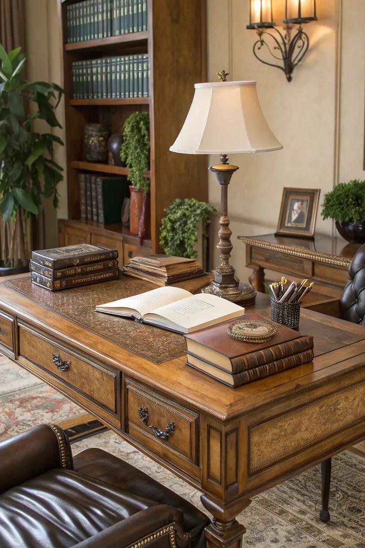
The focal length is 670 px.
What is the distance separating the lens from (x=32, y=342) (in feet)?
7.51

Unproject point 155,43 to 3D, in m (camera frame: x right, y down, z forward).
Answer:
(-0.16, -1.36, 3.91)

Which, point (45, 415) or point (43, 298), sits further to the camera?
point (45, 415)

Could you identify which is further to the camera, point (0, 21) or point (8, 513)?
point (0, 21)

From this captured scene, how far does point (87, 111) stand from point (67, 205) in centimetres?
76

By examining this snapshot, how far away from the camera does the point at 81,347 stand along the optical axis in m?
1.90

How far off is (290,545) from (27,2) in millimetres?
4689

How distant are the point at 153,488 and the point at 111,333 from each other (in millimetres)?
444

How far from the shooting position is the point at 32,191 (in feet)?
16.1

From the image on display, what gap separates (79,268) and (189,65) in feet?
6.85

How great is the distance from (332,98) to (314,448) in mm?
2249

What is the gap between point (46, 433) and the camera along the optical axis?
1901 millimetres

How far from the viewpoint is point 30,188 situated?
488 centimetres

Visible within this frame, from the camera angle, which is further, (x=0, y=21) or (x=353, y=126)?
(x=0, y=21)

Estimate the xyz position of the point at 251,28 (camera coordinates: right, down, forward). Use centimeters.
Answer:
(37, -131, 355)

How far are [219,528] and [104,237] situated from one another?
3.23m

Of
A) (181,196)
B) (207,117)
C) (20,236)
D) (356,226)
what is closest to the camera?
(207,117)

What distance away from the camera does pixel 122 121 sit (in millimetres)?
5027

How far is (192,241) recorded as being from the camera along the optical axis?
158 inches

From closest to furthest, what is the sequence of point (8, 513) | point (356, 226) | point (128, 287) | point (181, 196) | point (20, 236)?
point (8, 513), point (128, 287), point (356, 226), point (181, 196), point (20, 236)

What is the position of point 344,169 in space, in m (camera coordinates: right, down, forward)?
(0.84, -0.54, 3.45)

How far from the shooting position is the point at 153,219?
4088 millimetres

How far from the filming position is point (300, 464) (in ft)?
5.51
